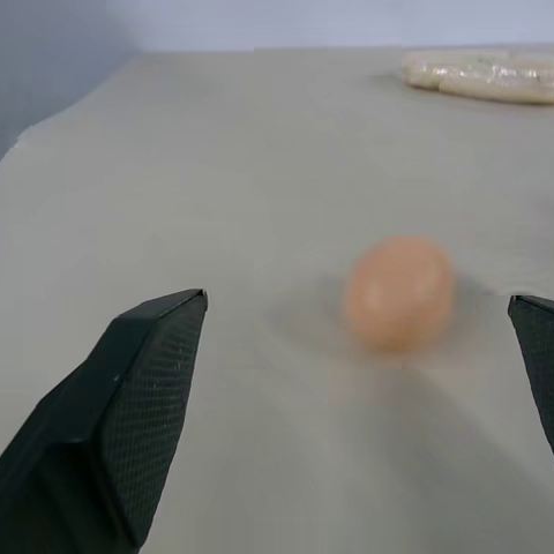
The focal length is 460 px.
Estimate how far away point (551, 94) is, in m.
0.429
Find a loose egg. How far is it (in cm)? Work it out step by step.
Position in the image: (398, 292)
Opposite edges: (344, 294), (454, 294)
Size in the image = 454 - 344 = 110 px
Real size ≈ 4.0 cm
Distance from the camera = focal length * real size / size in the image = 460 * 4.0 / 110 = 16.7 cm
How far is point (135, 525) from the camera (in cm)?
6.6
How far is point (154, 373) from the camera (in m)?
0.072
